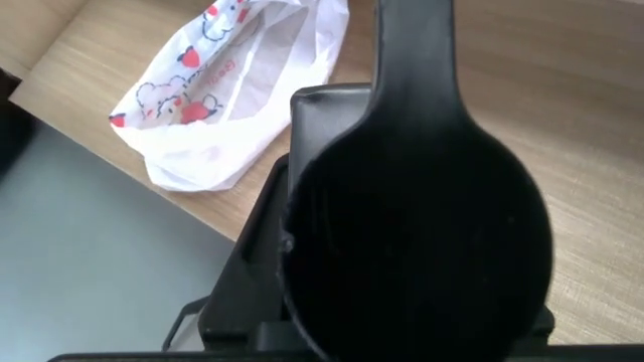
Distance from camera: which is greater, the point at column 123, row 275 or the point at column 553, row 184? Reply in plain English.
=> The point at column 123, row 275 is further.
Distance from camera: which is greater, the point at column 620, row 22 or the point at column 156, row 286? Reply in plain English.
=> The point at column 156, row 286 is further.
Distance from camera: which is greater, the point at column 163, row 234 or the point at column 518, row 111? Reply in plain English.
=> The point at column 163, row 234 is further.
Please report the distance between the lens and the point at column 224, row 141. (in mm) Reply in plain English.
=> Maybe 366 mm.
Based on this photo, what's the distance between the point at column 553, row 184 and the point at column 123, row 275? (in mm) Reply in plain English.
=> My estimate is 1369 mm.
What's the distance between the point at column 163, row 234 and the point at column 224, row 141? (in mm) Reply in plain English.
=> About 1040 mm.
